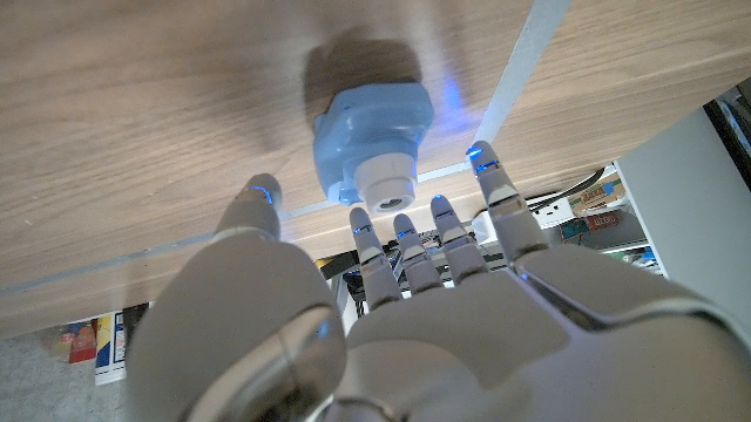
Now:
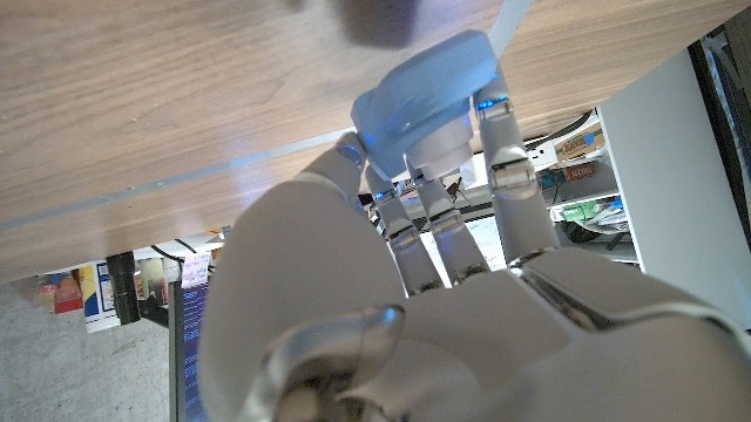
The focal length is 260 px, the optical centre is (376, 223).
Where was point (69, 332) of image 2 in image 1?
[79, 383]
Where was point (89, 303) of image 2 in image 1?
[102, 353]
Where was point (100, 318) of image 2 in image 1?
[109, 369]
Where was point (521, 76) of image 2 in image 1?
[525, 143]
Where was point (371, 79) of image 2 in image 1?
hidden
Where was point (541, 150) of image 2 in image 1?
[555, 206]
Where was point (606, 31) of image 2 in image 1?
[606, 102]
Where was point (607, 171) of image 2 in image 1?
[632, 221]
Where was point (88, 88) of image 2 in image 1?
[110, 172]
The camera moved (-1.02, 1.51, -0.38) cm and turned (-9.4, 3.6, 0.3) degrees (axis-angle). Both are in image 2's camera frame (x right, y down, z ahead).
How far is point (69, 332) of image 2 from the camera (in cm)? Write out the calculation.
Same point in image 1: (79, 383)
Lens distortion: small, but non-square pixels can throw off triangulation
Depth ≈ 90.5 cm
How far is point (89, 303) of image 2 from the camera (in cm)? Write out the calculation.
Same point in image 1: (102, 353)
Lens distortion: small, but non-square pixels can throw off triangulation
Depth ≈ 82.2 cm
